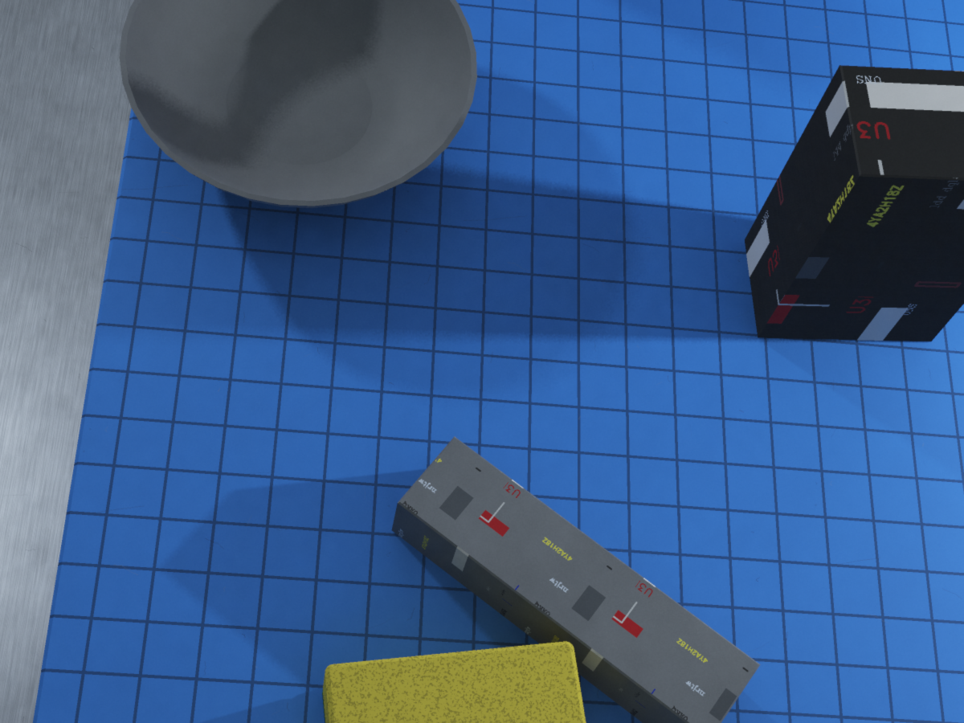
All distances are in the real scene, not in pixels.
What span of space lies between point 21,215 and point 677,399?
111.1cm

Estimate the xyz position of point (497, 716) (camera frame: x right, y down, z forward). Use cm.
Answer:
(0.7, 15.3, 65.3)

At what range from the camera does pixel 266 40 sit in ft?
2.752

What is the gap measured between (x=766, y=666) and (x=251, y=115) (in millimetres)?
392

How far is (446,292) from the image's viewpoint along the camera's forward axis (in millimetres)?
788

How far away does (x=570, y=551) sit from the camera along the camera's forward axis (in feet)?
2.270

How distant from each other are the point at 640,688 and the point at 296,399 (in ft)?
0.722

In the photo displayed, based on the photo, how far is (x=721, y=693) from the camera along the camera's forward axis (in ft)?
2.202

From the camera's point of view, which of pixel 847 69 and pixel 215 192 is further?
pixel 215 192

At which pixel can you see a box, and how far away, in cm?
(569,592), 68.3 cm

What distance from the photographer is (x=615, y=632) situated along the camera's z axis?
677 mm

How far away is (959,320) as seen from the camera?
82.0 centimetres

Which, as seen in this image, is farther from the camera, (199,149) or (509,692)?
(199,149)

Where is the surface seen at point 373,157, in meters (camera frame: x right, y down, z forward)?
(-0.058, -0.109, 0.810)

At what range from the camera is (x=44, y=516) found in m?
1.537

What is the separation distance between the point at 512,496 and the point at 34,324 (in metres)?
1.058

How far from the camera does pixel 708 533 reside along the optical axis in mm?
746

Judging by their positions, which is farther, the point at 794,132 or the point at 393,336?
the point at 794,132
